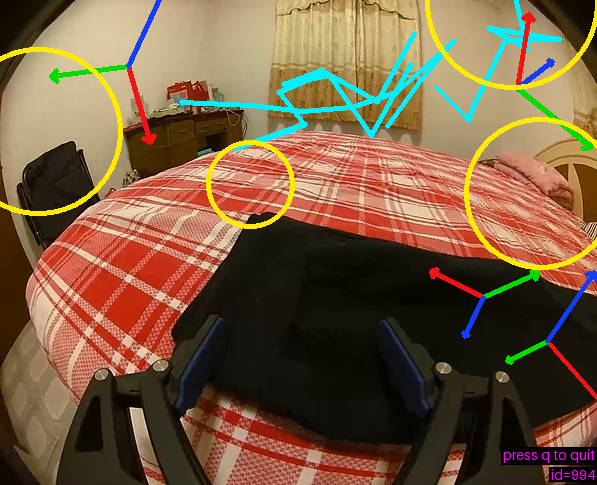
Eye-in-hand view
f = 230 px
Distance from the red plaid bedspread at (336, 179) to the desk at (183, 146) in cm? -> 159.2 cm
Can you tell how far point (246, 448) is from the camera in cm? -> 7.5 cm
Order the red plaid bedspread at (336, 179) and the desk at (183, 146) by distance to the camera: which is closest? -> The red plaid bedspread
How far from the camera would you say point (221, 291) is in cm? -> 12.9 cm
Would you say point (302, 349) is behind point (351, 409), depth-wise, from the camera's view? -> Yes
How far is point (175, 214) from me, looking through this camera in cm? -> 19.4 cm
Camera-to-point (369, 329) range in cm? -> 11.6 cm
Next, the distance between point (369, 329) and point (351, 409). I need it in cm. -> 4.5 cm
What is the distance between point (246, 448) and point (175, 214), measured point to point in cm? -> 19.9 cm
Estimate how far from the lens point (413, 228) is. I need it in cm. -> 22.7 cm
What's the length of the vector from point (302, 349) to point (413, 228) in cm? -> 18.6 cm
